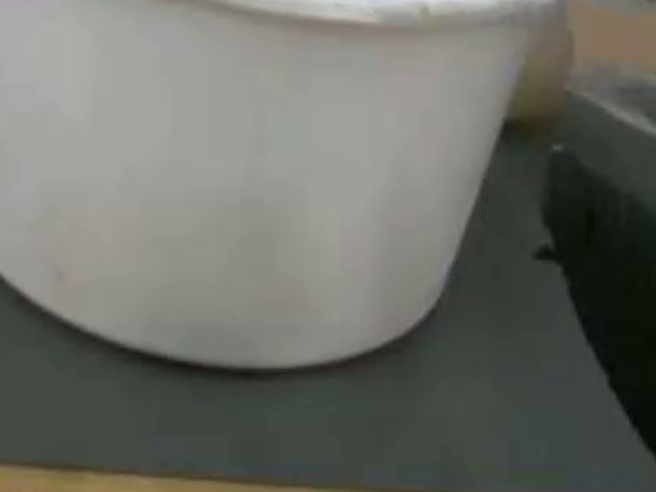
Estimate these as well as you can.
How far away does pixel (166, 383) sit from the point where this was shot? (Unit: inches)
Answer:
I'd say 8.9 in.
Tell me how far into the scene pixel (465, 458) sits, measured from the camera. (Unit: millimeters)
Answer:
Looks like 232 mm.
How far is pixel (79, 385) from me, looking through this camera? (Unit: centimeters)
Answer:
Pixel (79, 385) sits about 21.6 cm away.
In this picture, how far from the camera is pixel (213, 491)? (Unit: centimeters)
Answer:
Depth: 20.1 cm.
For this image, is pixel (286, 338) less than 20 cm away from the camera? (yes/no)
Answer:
no
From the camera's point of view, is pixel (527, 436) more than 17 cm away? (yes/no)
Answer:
yes
